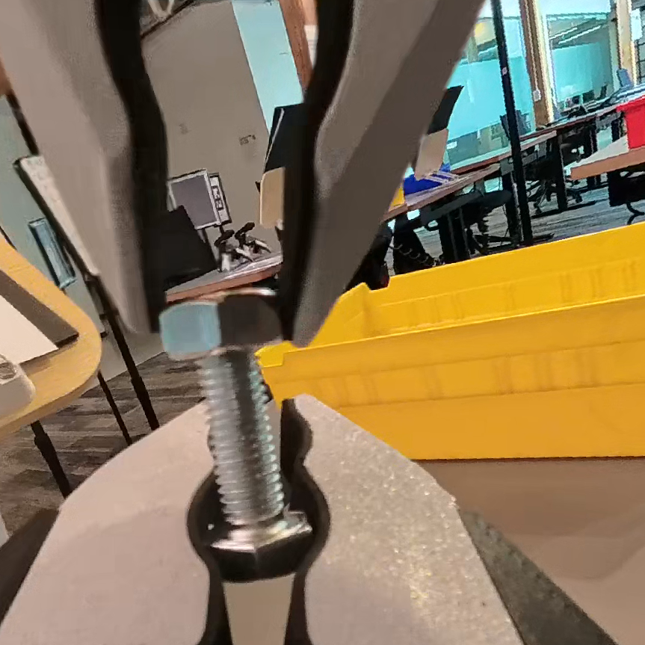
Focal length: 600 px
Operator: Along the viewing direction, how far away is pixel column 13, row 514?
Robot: It's about 2608 millimetres away.
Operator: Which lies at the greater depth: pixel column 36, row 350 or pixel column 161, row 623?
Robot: It's pixel column 36, row 350.
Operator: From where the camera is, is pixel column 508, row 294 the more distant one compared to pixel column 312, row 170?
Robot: Yes.
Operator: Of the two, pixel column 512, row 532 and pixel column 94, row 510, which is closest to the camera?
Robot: Pixel column 94, row 510.
